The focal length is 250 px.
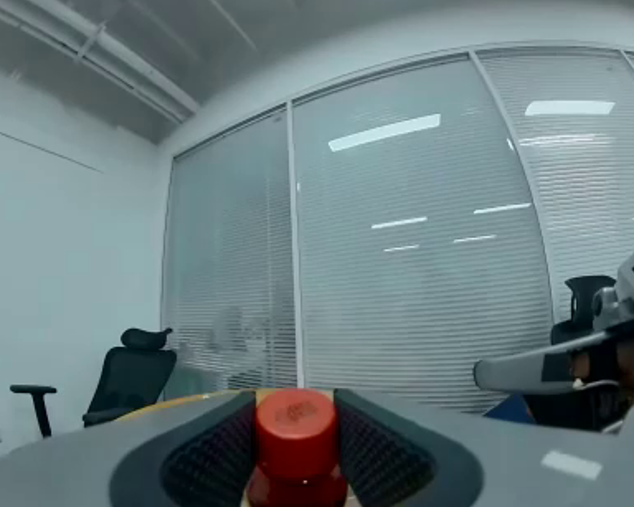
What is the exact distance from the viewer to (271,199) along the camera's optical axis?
1388 mm

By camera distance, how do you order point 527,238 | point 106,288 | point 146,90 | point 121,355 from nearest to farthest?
point 527,238, point 121,355, point 106,288, point 146,90

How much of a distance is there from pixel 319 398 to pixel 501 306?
109.2cm

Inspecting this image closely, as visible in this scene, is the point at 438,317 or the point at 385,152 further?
the point at 385,152

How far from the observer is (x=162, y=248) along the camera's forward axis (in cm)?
165.2

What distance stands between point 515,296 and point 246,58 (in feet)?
8.038

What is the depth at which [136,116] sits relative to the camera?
5.765 feet

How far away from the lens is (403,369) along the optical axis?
3.162 feet

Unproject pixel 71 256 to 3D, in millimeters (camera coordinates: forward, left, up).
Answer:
(1151, 1529, 9)

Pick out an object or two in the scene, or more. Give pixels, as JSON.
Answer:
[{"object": "small bottle", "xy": [299, 489]}]

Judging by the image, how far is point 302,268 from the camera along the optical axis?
122.8cm

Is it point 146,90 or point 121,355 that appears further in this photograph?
point 146,90

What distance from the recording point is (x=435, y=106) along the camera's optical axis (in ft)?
3.761

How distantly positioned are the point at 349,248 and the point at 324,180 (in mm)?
393

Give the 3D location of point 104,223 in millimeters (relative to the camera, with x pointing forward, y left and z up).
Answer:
(1389, 1462, 234)

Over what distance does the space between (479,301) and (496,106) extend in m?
0.962

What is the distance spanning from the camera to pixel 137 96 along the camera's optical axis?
1.499 metres

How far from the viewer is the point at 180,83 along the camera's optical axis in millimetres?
1991
